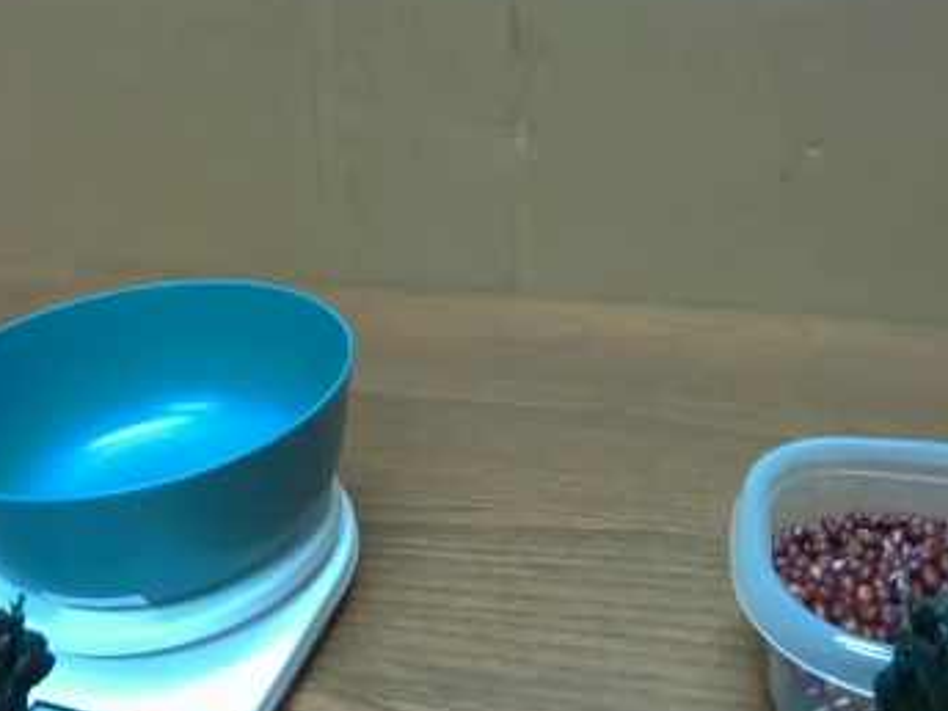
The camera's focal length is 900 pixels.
**Question:** Along the hand's own axes, what displacement gets it to the white scale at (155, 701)? Give it in m.
**Answer:** 0.104 m to the left / 0.168 m down / 0.146 m forward

**Question:** Quick check: fingertips to the bowl at (119, 436), along the approach axis, how far? Give it in m.
**Answer:** 0.275 m

**Question:** left or right of the gripper, the bowl at (119, 436)?
**Answer:** left

